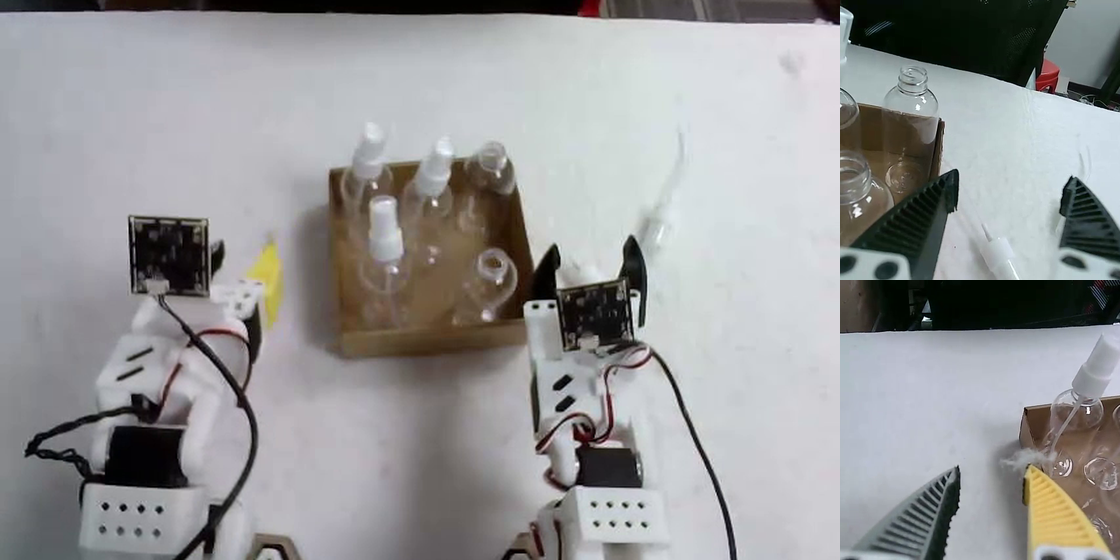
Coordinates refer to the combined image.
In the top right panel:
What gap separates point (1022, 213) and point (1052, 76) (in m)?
1.154

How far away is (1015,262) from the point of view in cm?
20.8

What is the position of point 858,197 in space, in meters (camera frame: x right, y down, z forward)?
(-0.050, 0.024, 0.107)

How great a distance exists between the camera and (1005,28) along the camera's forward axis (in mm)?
492

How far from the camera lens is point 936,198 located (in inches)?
3.90

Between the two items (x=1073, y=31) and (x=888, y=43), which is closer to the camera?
(x=888, y=43)

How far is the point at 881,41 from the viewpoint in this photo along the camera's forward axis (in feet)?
1.801

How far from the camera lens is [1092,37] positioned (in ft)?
5.591

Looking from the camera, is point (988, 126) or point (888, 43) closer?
point (988, 126)

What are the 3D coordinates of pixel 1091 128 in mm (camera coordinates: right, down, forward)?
(161, -17, 384)

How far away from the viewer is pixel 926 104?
178 mm

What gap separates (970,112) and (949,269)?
0.203 metres

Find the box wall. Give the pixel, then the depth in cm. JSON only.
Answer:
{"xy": [870, 131], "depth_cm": 24.2}

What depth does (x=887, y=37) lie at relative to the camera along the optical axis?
537 millimetres

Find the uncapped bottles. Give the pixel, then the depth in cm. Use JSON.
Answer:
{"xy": [844, 198], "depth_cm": 10.3}

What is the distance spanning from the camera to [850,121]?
172mm

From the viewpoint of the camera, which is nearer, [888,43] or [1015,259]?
[1015,259]

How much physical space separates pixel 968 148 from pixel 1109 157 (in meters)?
0.184

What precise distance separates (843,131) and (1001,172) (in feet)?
0.528
